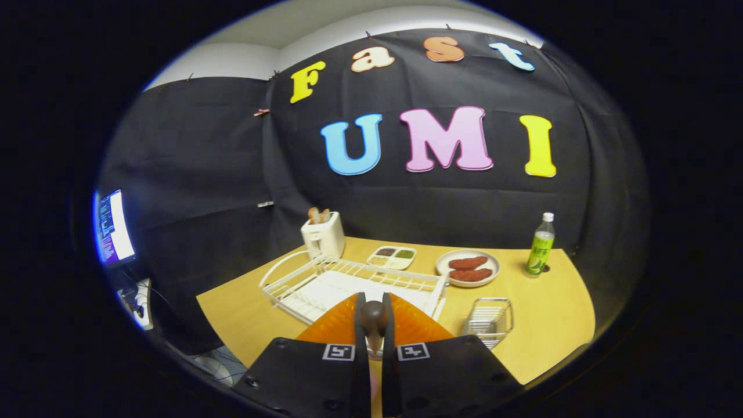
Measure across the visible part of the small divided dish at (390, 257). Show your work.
Actual size ≈ 14.9 cm
Edges: (370, 254), (412, 259)
Apparent size = √((412 − 370)² + (259 − 254)²) = 42 px
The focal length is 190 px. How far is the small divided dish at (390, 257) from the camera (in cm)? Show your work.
Distance from the camera = focal length × actual size ÷ apparent size = 190 × 14.9 ÷ 42 = 67.4 cm
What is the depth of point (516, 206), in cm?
61.2
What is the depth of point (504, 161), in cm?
58.6
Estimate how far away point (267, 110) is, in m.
0.912
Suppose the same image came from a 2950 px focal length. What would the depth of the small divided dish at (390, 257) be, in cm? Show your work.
Distance from the camera = focal length × actual size ÷ apparent size = 2950 × 14.9 ÷ 42 = 1046.5 cm
